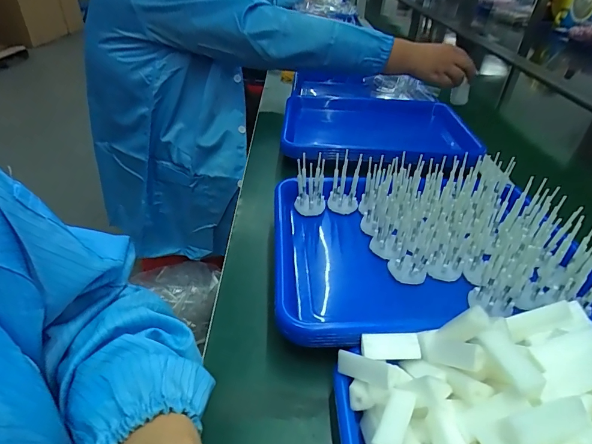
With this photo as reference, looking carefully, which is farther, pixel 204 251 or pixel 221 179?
pixel 204 251

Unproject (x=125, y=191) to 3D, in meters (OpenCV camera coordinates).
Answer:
(-0.497, -0.090, 1.089)

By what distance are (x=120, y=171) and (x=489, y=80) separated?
6.776 ft

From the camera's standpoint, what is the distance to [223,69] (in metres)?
0.929

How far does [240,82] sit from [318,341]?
87.3cm

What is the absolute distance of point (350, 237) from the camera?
0.448 meters

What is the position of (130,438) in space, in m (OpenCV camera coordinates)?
(-0.084, 0.111, 0.190)

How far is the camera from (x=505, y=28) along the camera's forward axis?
207.4 cm

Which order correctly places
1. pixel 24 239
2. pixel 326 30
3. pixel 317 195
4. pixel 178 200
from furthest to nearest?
pixel 178 200
pixel 326 30
pixel 317 195
pixel 24 239

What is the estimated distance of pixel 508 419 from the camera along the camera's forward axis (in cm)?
21.0

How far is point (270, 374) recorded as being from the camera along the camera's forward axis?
0.332 m

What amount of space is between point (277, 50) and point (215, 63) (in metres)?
0.186

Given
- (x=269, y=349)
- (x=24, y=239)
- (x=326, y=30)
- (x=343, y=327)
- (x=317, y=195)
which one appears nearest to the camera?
(x=24, y=239)

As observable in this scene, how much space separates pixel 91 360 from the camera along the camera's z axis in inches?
9.32

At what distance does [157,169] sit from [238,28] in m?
0.424

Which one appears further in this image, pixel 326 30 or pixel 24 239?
pixel 326 30

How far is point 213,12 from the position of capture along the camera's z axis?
0.813 m

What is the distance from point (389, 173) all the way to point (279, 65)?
519mm

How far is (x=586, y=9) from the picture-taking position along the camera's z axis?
1801mm

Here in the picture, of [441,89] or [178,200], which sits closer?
[441,89]

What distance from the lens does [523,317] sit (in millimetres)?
287

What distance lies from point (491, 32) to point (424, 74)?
1635 mm

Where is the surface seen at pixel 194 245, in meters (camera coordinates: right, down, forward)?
(-0.311, 0.071, 1.140)
